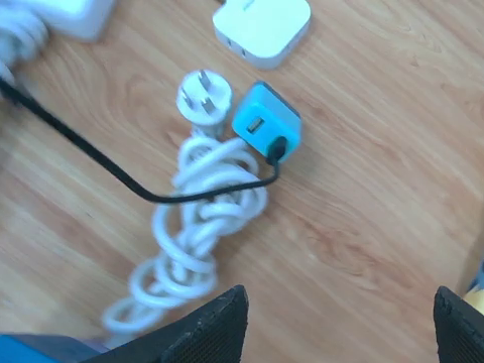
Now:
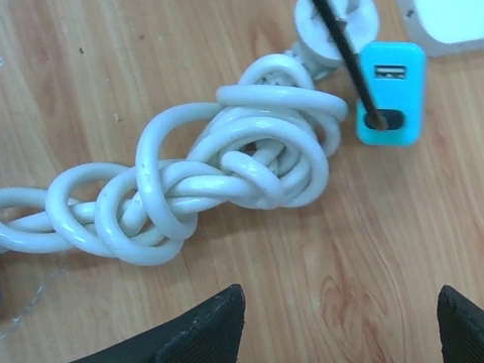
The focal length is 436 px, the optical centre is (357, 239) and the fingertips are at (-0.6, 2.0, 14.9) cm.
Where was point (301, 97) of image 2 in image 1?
[218, 153]
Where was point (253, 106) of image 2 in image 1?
[196, 176]
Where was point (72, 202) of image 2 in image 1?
[146, 289]
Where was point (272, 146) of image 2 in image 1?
[222, 190]
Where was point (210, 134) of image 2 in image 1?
[185, 207]
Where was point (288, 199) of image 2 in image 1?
[252, 212]
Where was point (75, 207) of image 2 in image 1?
[150, 290]
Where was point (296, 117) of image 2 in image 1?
[223, 165]
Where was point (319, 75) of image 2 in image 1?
[217, 132]
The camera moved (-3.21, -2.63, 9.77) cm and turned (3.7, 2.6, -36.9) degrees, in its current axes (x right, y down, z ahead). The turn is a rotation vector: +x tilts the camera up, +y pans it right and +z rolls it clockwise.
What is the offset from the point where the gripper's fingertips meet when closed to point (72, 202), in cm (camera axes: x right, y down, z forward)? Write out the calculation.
Same point in image 1: (146, 289)
Lens distortion: small
Corrected for the turn = (146, 289) rotated by (-3.7, -2.6, 36.9) degrees = (126, 171)
Disparity in x = 126 - 72 = 54 px
Pixels from centre = 126 - 357 = -231 px
Depth = (focal length * move right - pixels from centre * move ahead) / disparity = (436 * (-3.21) - (-231) * 9.77) / 54 = (-1399.56 - (-2256.87)) / 54 = 857.31 / 54 = 15.9 cm
Right of the camera = (x - centre x) * depth / focal length = (72 - 357) * 15.9 / 436 = -10.4 cm
Down from the camera = (y - centre y) * depth / focal length = (202 - 239) * 15.9 / 436 = -1.3 cm
Offset = (right, down, depth) - fingertips = (-10.4, -1.3, 15.9) - (-0.6, 2.0, 14.9) = (-9.8, -3.3, 1.0) cm
Would the fingertips close on that exact spot? no
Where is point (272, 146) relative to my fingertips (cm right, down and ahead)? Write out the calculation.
Same point in image 1: (222, 190)
Lens distortion: small
Corrected for the turn = (222, 190) rotated by (-3.7, -2.6, 36.9) degrees = (251, 139)
Disparity in x = 251 - 272 = -21 px
Pixels from centre = 251 - 357 = -106 px
Depth = (focal length * move right - pixels from centre * move ahead) / disparity = (436 * (-3.21) - (-106) * 9.77) / (-21) = (-1399.56 - (-1035.62)) / (-21) = -363.94 / (-21) = 17.3 cm
Right of the camera = (x - centre x) * depth / focal length = (272 - 357) * 17.3 / 436 = -3.4 cm
Down from the camera = (y - centre y) * depth / focal length = (146 - 239) * 17.3 / 436 = -3.7 cm
Offset = (right, down, depth) - fingertips = (-3.4, -3.7, 17.3) - (-0.6, 2.0, 14.9) = (-2.8, -5.7, 2.4) cm
Would the fingertips close on that exact spot? no
